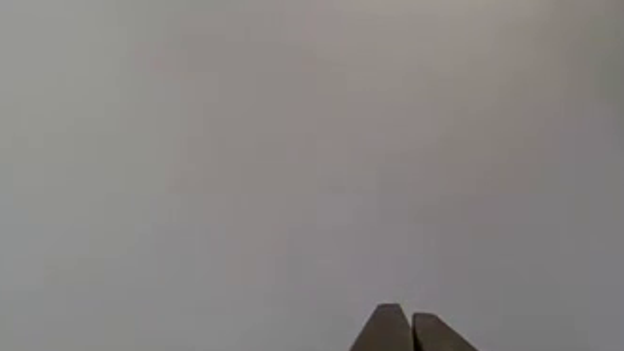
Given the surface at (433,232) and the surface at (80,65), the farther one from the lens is the surface at (80,65).
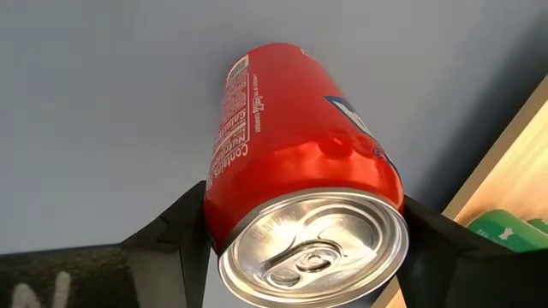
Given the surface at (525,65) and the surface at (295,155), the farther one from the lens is the surface at (525,65).
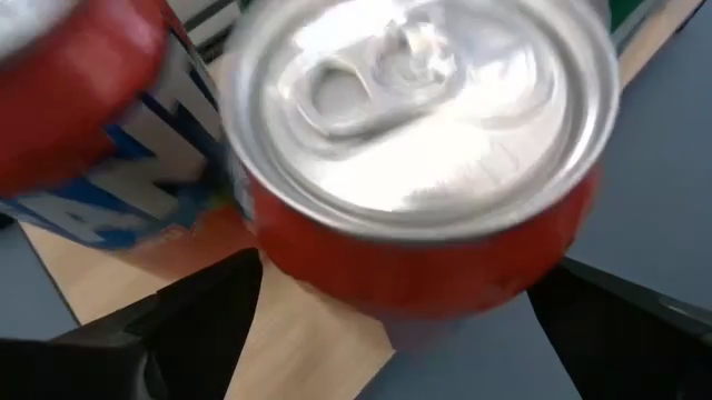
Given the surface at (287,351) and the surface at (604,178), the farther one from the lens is the surface at (604,178).
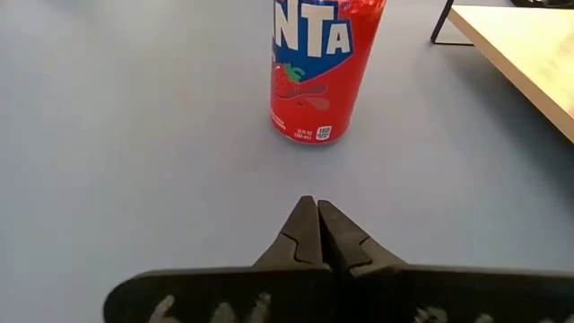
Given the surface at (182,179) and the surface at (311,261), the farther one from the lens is the surface at (182,179).
